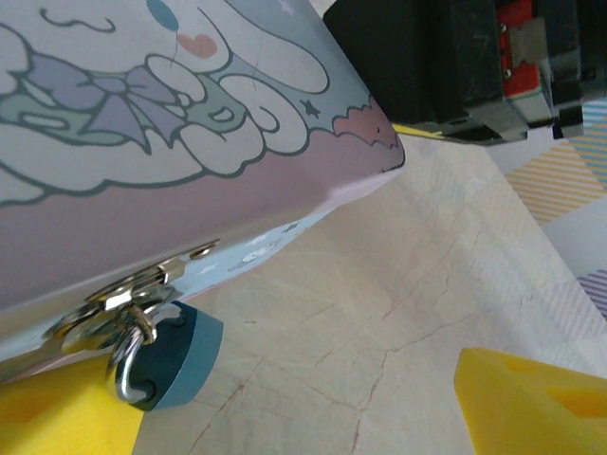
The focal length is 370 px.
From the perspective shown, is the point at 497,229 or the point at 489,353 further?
the point at 497,229

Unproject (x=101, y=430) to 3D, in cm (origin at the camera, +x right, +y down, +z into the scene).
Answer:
(-3.9, 4.1, 7.4)

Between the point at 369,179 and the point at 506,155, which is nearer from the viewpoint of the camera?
the point at 369,179

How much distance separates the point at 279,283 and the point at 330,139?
8.5 cm

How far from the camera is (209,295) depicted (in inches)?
5.28

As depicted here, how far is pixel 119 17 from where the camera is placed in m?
0.063

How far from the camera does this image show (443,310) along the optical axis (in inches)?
9.04

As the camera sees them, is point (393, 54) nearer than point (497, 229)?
Yes

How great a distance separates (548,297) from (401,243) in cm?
23.3

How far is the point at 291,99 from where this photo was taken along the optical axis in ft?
0.278

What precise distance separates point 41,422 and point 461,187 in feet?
1.209

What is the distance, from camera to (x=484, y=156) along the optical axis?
1.537ft

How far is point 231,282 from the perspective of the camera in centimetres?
14.3

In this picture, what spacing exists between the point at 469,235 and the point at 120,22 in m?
0.308

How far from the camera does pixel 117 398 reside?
3.11 inches

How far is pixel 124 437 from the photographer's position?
0.083 m

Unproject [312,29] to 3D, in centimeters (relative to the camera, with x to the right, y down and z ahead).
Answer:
(0.4, -5.8, 10.8)
